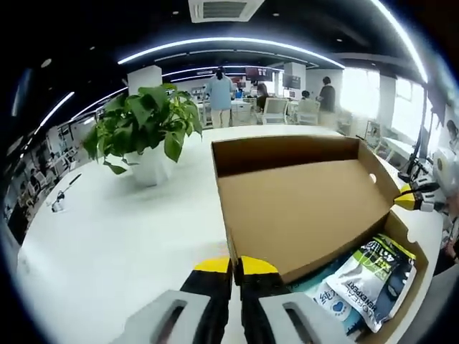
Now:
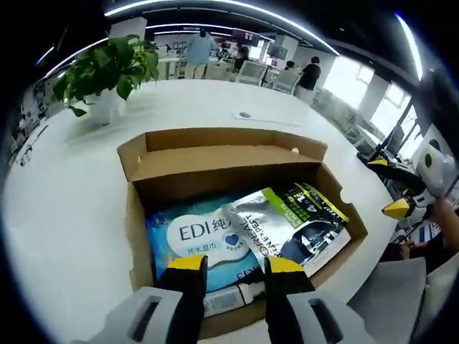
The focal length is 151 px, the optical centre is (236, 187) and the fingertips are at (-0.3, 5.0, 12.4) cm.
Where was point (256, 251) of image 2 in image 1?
[359, 309]
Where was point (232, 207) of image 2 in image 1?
[334, 279]
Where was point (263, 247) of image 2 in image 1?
[364, 305]
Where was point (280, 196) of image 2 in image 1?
[367, 255]
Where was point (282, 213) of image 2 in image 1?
[372, 271]
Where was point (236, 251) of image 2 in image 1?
[342, 315]
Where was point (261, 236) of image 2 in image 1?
[361, 297]
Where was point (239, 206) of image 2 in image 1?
[340, 276]
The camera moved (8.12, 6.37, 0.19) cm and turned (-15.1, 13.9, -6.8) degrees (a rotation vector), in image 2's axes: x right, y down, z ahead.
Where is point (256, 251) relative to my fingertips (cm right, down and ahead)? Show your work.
Same point in image 1: (359, 309)
Lens distortion: too large to triangulate
Depth ≈ 14.6 cm
Right of the camera ≈ 2.0 cm
Down from the camera ≈ 6.6 cm
From the fingertips = (right, down, depth) - fingertips = (2.0, 6.6, 14.6) - (-0.3, 5.0, 12.4) = (2.3, 1.6, 2.2) cm
Would the fingertips close on that exact spot? no
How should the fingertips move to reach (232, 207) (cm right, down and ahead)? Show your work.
Same point in image 1: (334, 279)
Lens distortion: too large to triangulate
Depth ≈ 19.3 cm
Right of the camera = (x - centre x) × depth / focal length = (232 - 236) × 19.3 / 151 = -0.5 cm
Down from the camera = (y - centre y) × depth / focal length = (207 - 187) × 19.3 / 151 = 2.6 cm
From the fingertips = (right, down, depth) - fingertips = (-0.5, 2.6, 19.3) - (-0.3, 5.0, 12.4) = (-0.2, -2.4, 6.9) cm
Would the fingertips close on that exact spot? no
